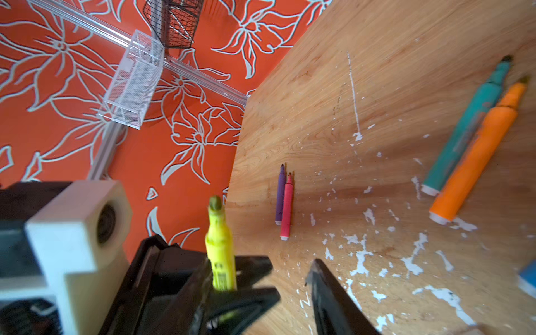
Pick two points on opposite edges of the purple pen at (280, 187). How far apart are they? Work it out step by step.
True size ~ 12.2 cm
Edges: (277, 225), (283, 164)
Apparent size = sqrt((283 - 277)**2 + (225 - 164)**2) = 61 px
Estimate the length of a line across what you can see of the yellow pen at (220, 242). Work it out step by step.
True size ~ 1.4 cm
Edges: (206, 245), (232, 241)
Apparent size = sqrt((232 - 206)**2 + (245 - 241)**2) = 26 px
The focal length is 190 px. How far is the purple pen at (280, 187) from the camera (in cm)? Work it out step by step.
Distance = focal length * true size / apparent size = 190 * 12.2 / 61 = 38.0 cm
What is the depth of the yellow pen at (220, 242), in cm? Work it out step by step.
Distance = focal length * true size / apparent size = 190 * 1.4 / 26 = 10.2 cm
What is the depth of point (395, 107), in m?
0.237
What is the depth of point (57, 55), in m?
0.605
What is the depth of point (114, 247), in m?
0.096
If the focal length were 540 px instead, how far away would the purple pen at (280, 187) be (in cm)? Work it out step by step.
Distance = focal length * true size / apparent size = 540 * 12.2 / 61 = 108.0 cm
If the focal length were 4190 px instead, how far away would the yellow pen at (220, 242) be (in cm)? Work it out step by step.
Distance = focal length * true size / apparent size = 4190 * 1.4 / 26 = 225.6 cm
